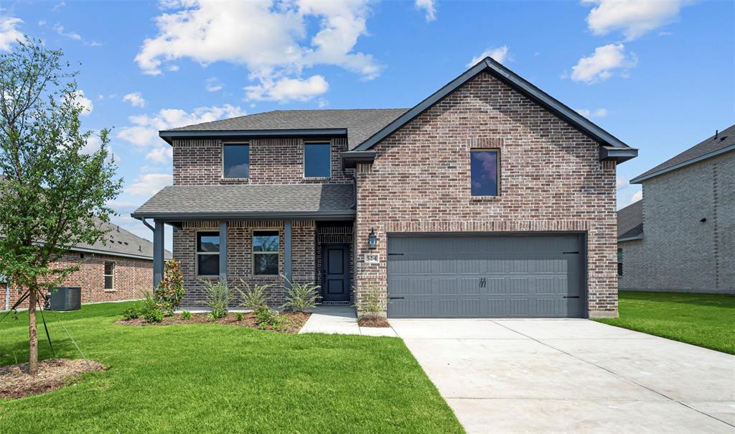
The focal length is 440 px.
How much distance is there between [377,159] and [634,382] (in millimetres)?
7760

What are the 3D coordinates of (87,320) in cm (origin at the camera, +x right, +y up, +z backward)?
(-740, -275, -1163)

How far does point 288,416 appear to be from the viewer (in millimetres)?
4496

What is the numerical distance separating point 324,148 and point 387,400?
1187 centimetres

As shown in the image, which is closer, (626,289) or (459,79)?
(459,79)

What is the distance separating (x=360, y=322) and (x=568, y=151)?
23.5 ft

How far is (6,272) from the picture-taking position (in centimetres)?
596

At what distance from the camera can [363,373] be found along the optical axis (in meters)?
6.05

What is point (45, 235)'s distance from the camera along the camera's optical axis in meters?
6.34

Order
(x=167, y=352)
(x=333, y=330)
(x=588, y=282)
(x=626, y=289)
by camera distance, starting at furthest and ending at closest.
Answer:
(x=626, y=289) → (x=588, y=282) → (x=333, y=330) → (x=167, y=352)

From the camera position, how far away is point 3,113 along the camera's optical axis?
6.25m

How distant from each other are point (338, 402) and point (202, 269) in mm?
11462

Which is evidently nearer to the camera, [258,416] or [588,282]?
[258,416]

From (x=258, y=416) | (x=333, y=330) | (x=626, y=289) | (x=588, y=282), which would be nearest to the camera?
(x=258, y=416)

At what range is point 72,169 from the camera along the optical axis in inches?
252

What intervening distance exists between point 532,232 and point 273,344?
24.5 ft

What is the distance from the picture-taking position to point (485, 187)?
470 inches

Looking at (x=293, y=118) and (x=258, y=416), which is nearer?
(x=258, y=416)

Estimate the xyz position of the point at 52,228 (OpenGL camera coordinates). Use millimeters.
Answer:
(-4445, -167, -6207)

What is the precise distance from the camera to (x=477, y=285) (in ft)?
39.1

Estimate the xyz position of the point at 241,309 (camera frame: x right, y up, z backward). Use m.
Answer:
(-3.87, -2.83, -13.51)

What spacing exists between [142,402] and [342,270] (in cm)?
1094

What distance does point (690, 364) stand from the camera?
6.88 m
